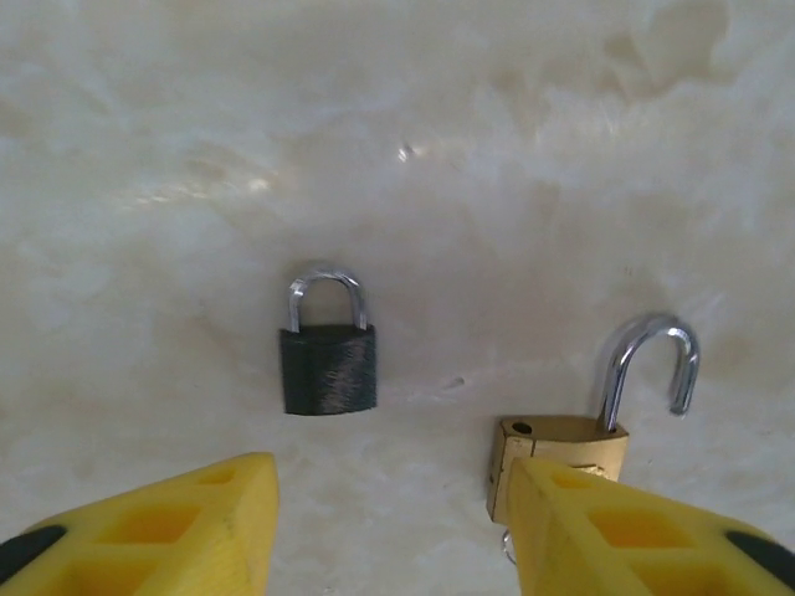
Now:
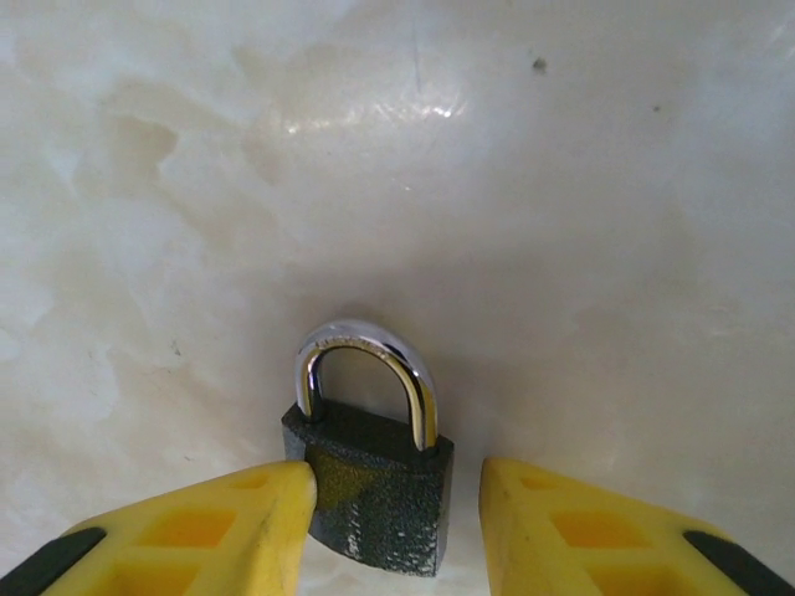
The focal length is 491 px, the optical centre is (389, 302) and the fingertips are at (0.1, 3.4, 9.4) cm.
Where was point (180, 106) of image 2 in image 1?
[230, 156]
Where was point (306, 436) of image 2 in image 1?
[298, 338]
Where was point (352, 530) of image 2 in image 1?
[329, 391]
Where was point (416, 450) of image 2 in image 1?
[361, 329]
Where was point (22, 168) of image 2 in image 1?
[115, 189]
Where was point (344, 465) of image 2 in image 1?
[323, 345]
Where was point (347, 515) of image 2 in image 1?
[325, 382]
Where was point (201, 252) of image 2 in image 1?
[230, 236]
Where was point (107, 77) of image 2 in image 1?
[187, 140]
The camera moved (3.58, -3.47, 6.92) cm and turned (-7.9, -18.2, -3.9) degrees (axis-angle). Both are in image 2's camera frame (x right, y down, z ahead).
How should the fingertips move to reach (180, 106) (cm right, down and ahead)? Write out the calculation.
Same point in image 1: (230, 156)
Lens distortion: small
Without the rotation = (230, 156) rotated by (7.9, 18.2, 3.9) degrees = (400, 82)
Parallax in x = 400 - 180 = 220 px
Pixels from centre = 400 - 389 = 11 px
Depth = (focal length * move right - pixels from centre * move ahead) / parallax = (491 * 3.58 - 11 * 6.92) / 220 = (1757.78 - 76.12) / 220 = 1681.66 / 220 = 7.6 cm
Right of the camera = (x - centre x) * depth / focal length = (180 - 389) * 7.6 / 491 = -3.2 cm
Down from the camera = (y - centre y) * depth / focal length = (106 - 302) * 7.6 / 491 = -3.0 cm
Offset = (right, down, depth) - fingertips = (-3.2, -3.0, 7.6) - (0.1, 3.4, 9.4) = (-3.3, -6.4, -1.8) cm
Would the fingertips close on that exact spot? no
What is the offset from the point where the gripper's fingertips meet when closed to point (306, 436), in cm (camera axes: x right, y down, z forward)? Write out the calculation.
Same point in image 1: (298, 338)
Lens distortion: small
Without the rotation = (298, 338) rotated by (7.9, 18.2, 3.9) degrees = (456, 269)
Parallax in y = 269 - 436 = -167 px
Pixels from centre = 269 - 302 = -33 px
Depth = (focal length * move down - pixels from centre * move ahead) / parallax = (491 * (-3.47) - (-33) * 6.92) / (-167) = (-1703.77 - (-228.36)) / (-167) = -1475.41 / (-167) = 8.8 cm
Right of the camera = (x - centre x) * depth / focal length = (306 - 389) * 8.8 / 491 = -1.5 cm
Down from the camera = (y - centre y) * depth / focal length = (436 - 302) * 8.8 / 491 = 2.4 cm
Offset = (right, down, depth) - fingertips = (-1.5, 2.4, 8.8) - (0.1, 3.4, 9.4) = (-1.6, -1.0, -0.6) cm
Would the fingertips close on that exact spot? maybe
